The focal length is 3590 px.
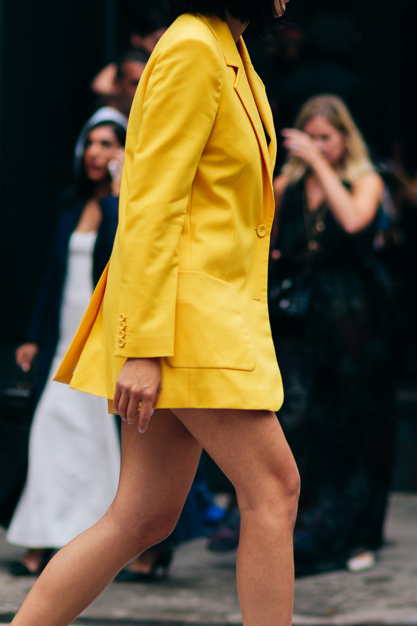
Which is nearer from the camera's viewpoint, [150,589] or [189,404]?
[189,404]

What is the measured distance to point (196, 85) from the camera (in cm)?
831

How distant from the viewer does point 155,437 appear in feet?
28.0

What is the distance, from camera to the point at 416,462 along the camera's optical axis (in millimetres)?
21180

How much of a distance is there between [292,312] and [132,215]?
803cm

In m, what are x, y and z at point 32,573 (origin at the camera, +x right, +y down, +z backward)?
(-0.77, 1.14, -15.75)

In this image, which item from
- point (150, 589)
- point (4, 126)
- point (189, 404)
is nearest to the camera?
point (189, 404)

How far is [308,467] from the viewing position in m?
16.4

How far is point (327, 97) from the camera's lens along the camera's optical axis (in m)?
16.6

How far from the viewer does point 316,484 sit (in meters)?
16.4

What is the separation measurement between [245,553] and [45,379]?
770 centimetres

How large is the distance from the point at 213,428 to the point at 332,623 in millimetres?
6543

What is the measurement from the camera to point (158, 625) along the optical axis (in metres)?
14.6

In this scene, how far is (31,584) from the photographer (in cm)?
1535

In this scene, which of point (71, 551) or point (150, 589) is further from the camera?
point (150, 589)

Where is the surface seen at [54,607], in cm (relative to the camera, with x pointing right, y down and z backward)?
(-36, 69, -843)

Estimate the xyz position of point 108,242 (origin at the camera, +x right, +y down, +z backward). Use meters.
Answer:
(-0.43, -0.30, -15.34)

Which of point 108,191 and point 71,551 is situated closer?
point 71,551

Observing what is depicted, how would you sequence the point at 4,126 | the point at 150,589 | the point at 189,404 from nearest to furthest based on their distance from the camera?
the point at 189,404 → the point at 150,589 → the point at 4,126

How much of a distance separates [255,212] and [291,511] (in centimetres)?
74

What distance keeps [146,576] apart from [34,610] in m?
7.26

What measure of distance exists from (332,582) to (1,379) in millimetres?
4651

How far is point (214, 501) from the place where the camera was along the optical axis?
64.6 ft
